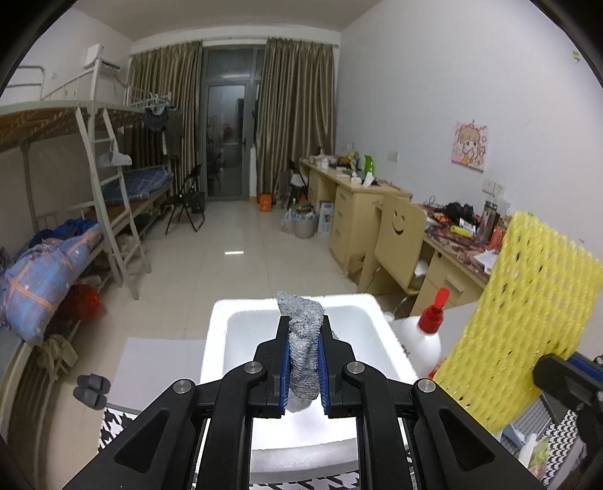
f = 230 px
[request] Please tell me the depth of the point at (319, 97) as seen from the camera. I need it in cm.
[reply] 289.9cm.
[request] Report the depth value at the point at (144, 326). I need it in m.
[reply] 1.226m.
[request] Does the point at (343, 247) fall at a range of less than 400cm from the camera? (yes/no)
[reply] Yes.
